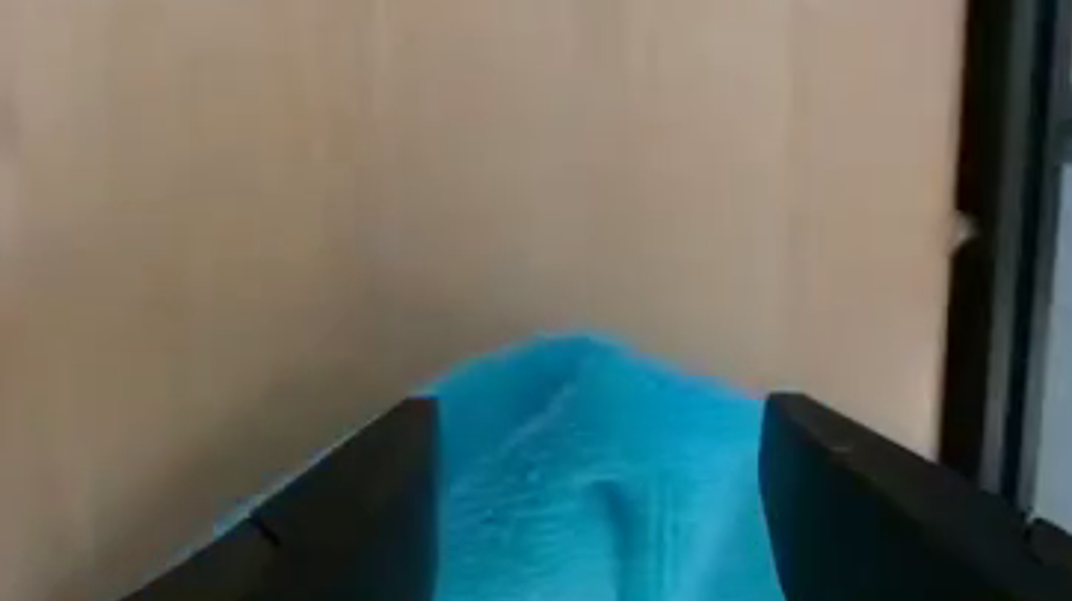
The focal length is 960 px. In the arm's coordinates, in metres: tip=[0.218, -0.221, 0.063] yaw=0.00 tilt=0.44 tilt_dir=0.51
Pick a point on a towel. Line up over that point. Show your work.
Towel: pixel (587, 596)
Spot straight below the gripper: (415, 334)
Error right in the picture ≈ 0.017 m
Error up in the picture ≈ -0.038 m
Picture right, in the arm's axes = (cos(yaw), sin(yaw)) = (cos(0.00), sin(0.00)) = (1.000, 0.000)
Picture up, in the arm's axes = (-sin(yaw), cos(yaw)) = (0.000, 1.000)
Move = error right × picture right + error up × picture up = 0.017 × (1.000, 0.000) + (-0.038) × (0.000, 1.000) = (0.017, -0.038) m
Goal = tip + move = (0.218, -0.221) + (0.017, -0.038) = (0.235, -0.259) m
Length of the move = √(0.017² + (-0.038)²) = 0.042 m
Lined up to begin with (within 0.02 m)? 0.042 ≥ 0.02, so no
